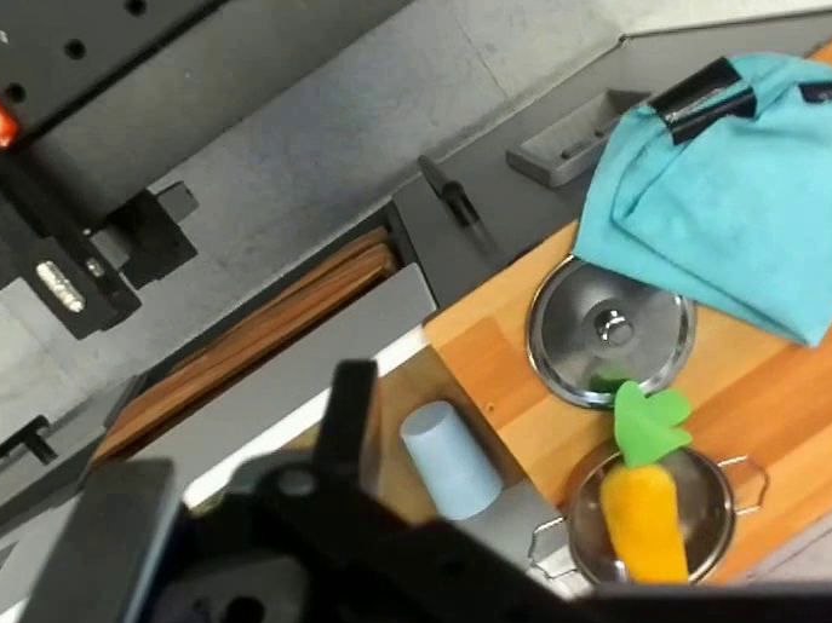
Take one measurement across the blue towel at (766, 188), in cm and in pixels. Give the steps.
Real size ≈ 14.1 cm
Edge pixels: (720, 308), (815, 62)
Size in the image = √((815 − 720)² + (308 − 62)²) = 264 px
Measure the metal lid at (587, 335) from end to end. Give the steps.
Real size ≈ 9.4 cm
Edge pixels: (530, 315), (680, 368)
Size in the image = √((680 − 530)² + (368 − 315)²) = 159 px
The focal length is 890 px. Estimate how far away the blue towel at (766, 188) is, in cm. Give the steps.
Depth = focal length × real size / size in the image = 890 × 14.1 / 264 = 47.5 cm
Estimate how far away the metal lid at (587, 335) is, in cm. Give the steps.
Depth = focal length × real size / size in the image = 890 × 9.4 / 159 = 52.6 cm
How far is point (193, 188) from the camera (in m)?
1.004
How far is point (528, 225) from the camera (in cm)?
55.0
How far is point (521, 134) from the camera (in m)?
0.858
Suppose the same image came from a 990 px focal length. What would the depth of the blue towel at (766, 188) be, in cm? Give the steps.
Depth = focal length × real size / size in the image = 990 × 14.1 / 264 = 52.9 cm
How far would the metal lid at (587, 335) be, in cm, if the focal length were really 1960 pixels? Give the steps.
Depth = focal length × real size / size in the image = 1960 × 9.4 / 159 = 115.9 cm
